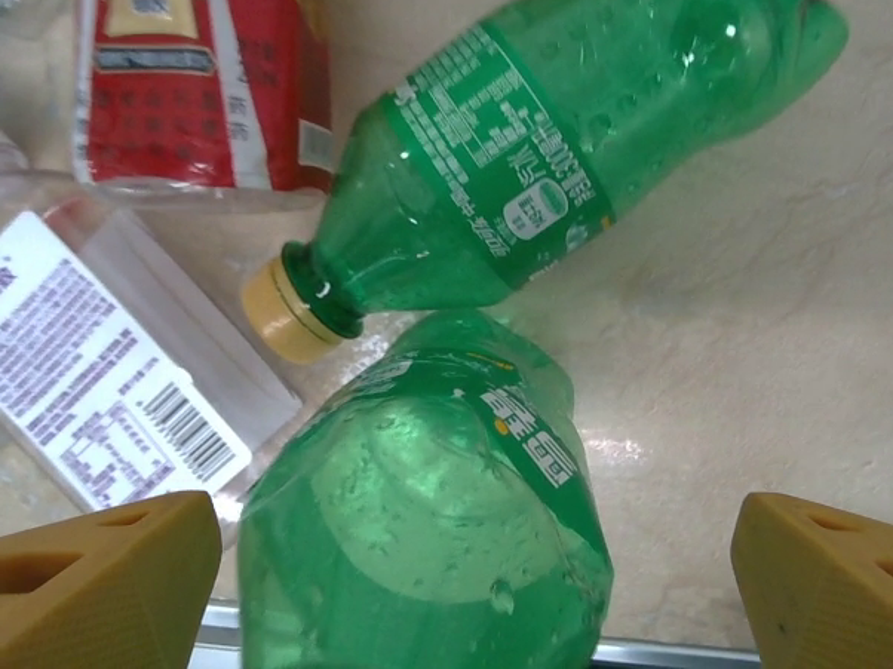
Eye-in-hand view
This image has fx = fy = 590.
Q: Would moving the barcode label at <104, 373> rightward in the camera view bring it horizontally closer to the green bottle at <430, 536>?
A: yes
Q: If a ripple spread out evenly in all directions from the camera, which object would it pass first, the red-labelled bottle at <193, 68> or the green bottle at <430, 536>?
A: the green bottle
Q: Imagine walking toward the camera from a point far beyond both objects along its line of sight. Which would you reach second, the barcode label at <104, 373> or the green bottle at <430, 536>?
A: the green bottle
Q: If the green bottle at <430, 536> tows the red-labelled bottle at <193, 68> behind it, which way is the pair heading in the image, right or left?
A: right
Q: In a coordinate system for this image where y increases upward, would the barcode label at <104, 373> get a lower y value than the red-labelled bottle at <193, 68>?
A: yes
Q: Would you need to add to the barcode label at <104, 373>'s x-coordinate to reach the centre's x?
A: yes
